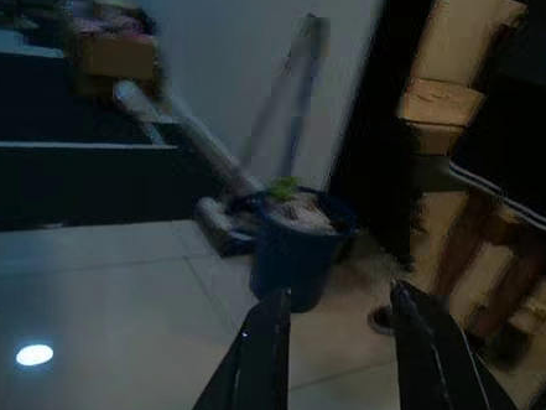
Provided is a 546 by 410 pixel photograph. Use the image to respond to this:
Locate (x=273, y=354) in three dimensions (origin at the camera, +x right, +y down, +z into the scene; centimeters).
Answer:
(0.0, 2.5, 8.3)

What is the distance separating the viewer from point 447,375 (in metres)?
0.08

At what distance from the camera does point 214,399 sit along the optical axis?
0.08 m

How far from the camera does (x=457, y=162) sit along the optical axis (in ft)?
4.31

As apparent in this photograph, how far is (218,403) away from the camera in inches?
3.05

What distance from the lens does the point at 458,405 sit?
0.07 metres

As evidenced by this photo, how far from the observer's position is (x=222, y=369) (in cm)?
8.6

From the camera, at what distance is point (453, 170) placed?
132.1 cm

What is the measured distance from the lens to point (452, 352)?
3.21 inches

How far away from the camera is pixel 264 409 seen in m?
0.07
